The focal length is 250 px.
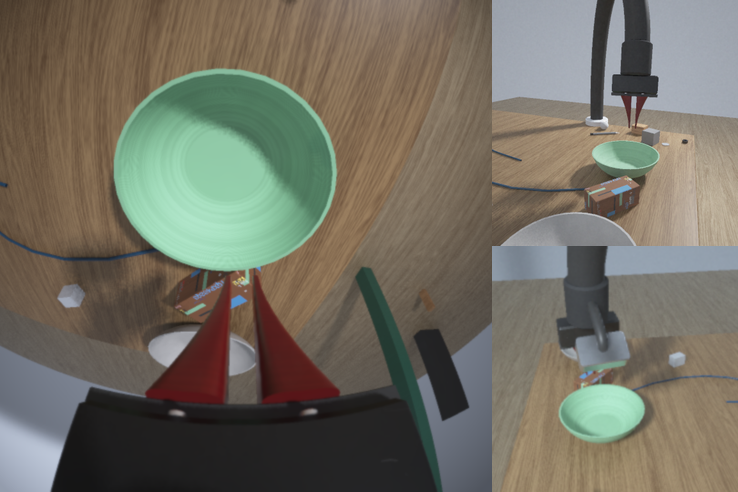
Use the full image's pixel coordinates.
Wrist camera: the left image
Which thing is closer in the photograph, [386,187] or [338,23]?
[338,23]

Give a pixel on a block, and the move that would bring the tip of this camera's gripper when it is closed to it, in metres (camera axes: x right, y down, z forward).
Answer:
(71,295), offset (-0.235, 0.049, 0.154)

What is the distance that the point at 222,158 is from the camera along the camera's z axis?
0.612ft

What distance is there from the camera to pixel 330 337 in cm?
207.9

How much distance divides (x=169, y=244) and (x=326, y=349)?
8.038ft

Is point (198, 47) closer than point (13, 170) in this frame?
Yes

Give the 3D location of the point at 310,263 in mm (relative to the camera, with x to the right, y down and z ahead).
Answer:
(72, 19, 267)

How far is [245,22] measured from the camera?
12.1cm

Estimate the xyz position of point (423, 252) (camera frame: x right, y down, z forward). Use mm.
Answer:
(1234, 47, 1424)

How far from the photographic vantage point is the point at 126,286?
0.291 metres

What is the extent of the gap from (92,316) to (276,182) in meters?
0.355

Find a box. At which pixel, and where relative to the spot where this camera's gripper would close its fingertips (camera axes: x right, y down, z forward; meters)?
(208, 289), offset (-0.034, 0.023, 0.113)

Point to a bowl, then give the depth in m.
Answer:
(225, 169), 0.193 m

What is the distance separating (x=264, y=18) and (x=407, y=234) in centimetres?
156.1

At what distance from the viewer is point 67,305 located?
28.6cm

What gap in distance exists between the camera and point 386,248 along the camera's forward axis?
4.556 ft

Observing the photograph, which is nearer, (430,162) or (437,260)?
(430,162)

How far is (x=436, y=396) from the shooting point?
5.391 ft

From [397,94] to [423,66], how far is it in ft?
0.129

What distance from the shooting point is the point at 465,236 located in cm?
133.2
